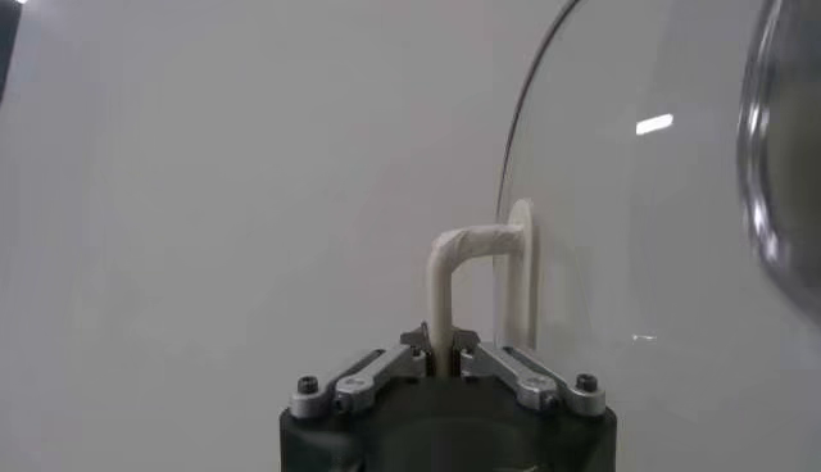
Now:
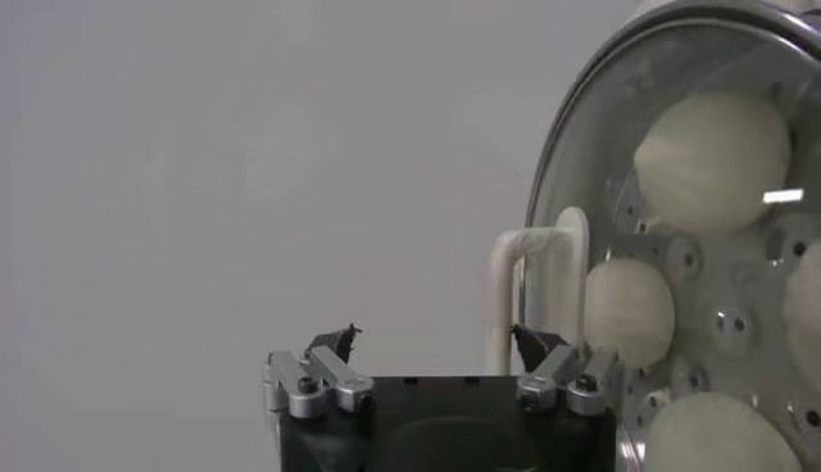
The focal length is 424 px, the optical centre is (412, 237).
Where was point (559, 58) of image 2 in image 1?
out of view
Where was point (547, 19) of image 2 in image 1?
out of view
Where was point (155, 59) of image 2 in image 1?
out of view
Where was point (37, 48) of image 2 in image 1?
out of view
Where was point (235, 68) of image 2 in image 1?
out of view
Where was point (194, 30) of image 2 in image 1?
out of view
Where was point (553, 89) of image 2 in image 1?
out of view
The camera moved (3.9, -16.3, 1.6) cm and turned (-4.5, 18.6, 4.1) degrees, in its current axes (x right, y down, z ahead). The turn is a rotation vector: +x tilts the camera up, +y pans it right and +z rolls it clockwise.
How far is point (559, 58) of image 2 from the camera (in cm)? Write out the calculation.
Same point in image 1: out of view, so can't triangulate
Estimated depth ≈ 51.3 cm
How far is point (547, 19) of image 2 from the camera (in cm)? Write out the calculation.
Same point in image 1: out of view, so can't triangulate
Estimated depth ≈ 51.3 cm
